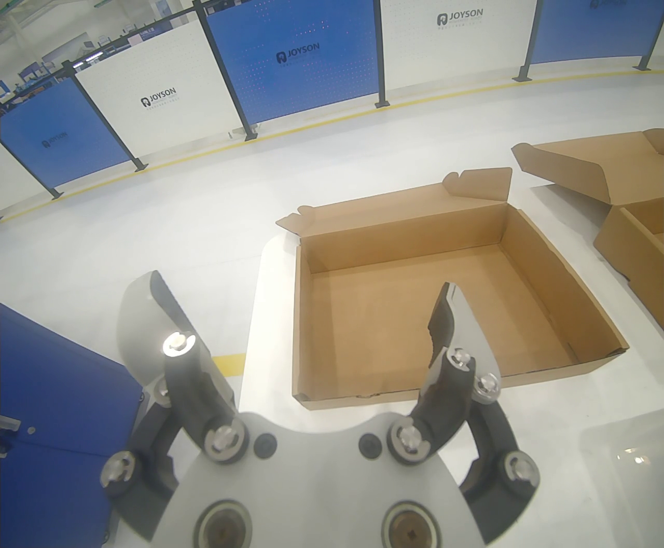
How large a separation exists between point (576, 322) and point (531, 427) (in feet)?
0.404

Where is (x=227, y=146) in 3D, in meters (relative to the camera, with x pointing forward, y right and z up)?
(2.859, -1.095, 1.490)

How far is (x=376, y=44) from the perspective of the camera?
2266mm

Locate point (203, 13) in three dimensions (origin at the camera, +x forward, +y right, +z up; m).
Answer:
(1.996, -1.046, 2.295)

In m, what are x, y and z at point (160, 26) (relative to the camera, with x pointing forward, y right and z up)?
(2.075, -1.497, 2.283)

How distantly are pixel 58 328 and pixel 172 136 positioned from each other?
7.789ft

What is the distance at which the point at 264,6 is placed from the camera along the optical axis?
1.986m

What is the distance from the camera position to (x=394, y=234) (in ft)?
1.235

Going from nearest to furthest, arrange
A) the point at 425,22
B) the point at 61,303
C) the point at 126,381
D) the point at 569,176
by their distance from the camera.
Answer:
the point at 569,176
the point at 126,381
the point at 61,303
the point at 425,22

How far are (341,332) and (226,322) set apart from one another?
1118mm

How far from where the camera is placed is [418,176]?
173.4cm

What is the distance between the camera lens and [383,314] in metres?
0.344

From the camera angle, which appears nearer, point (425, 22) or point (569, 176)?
point (569, 176)

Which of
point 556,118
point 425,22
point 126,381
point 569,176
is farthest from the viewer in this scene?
point 425,22

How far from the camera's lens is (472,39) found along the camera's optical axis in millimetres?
2221

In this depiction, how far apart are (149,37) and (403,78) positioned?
2.530 meters

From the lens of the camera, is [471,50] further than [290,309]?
Yes

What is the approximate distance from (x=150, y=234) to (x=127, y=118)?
1723 mm

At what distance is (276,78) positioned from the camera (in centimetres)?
246.5

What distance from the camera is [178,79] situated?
2.382m

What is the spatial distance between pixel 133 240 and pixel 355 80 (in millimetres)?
2629

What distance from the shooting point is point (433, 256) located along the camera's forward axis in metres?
0.392

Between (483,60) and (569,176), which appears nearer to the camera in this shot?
(569,176)
